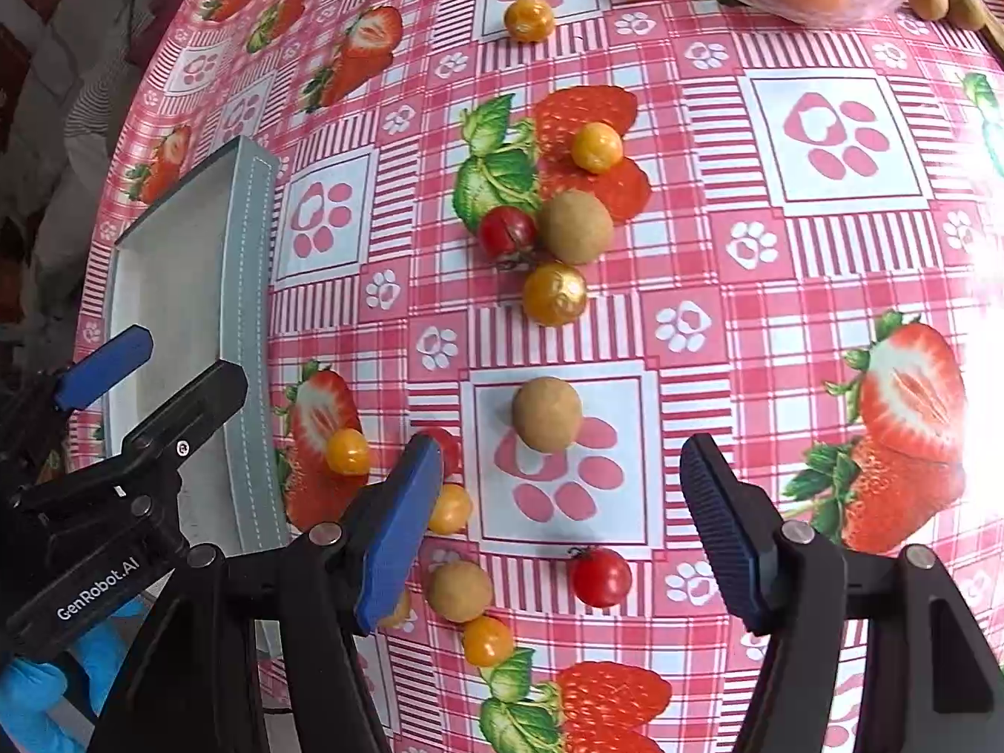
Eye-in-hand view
### Jaw opening for the brown fruit at column 572, row 223 in millimetres? Reply in plain English.
From the image, the width of the brown fruit at column 572, row 223 is estimated at 24 millimetres.

### As seen in the photo, which lies farther from the camera: the red tomato at column 601, row 579 or the yellow tomato at column 346, row 451? Reply in plain English.
Between the red tomato at column 601, row 579 and the yellow tomato at column 346, row 451, the one lying at greater depth is the yellow tomato.

